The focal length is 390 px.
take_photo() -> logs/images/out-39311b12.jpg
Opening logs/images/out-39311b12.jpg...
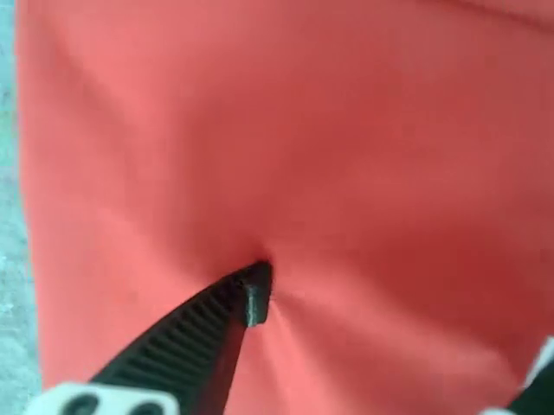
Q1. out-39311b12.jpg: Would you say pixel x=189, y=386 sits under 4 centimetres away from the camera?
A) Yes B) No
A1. B

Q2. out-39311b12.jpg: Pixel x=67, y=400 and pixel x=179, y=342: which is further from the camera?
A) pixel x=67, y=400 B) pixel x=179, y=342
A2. B

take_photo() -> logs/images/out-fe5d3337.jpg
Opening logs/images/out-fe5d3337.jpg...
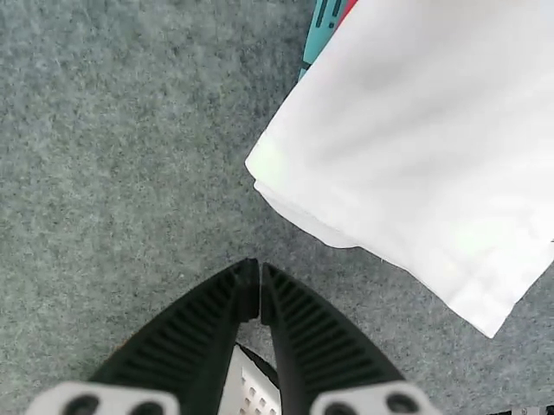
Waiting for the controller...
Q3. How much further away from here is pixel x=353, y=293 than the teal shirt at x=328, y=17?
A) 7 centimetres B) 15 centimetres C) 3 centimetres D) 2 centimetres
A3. A

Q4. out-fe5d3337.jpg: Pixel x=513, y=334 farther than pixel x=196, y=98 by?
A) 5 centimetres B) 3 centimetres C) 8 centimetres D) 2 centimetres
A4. A

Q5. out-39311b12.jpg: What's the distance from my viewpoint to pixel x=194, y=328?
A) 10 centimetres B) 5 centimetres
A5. A

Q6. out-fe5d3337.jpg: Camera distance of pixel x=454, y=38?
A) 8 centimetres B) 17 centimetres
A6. B

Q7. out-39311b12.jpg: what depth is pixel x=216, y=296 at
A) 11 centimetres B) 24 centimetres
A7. A

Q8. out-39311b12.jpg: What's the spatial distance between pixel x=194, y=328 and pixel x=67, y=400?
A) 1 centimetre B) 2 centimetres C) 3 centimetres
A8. C

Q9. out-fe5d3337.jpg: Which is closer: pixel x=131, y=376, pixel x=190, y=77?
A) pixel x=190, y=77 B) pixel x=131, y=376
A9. B

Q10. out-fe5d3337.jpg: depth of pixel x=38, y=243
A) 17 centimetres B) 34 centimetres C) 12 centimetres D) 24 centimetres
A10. D

